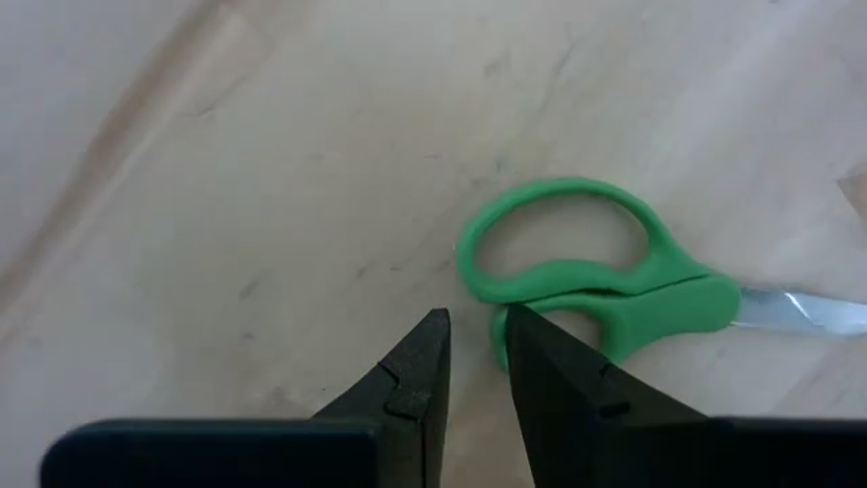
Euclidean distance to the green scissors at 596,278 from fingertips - 1.2 inches.
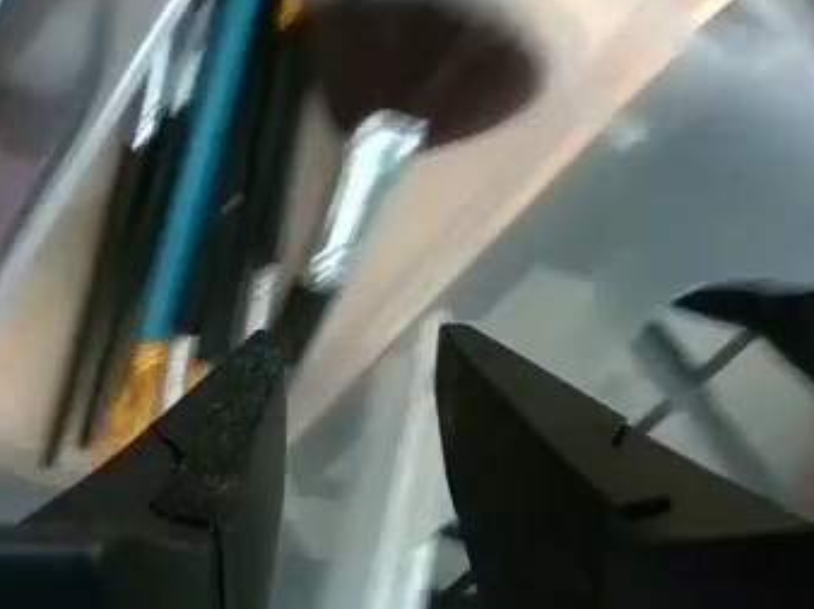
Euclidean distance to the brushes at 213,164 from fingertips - 3.0 inches.
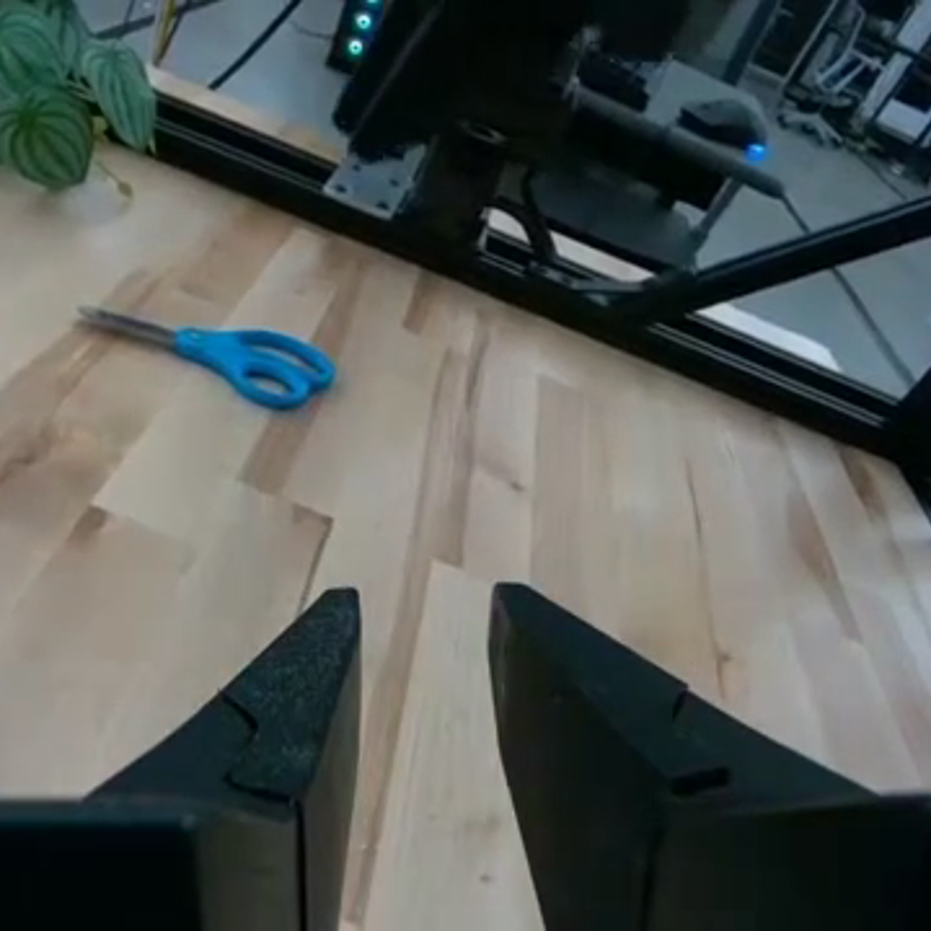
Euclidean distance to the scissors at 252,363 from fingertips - 12.0 inches.
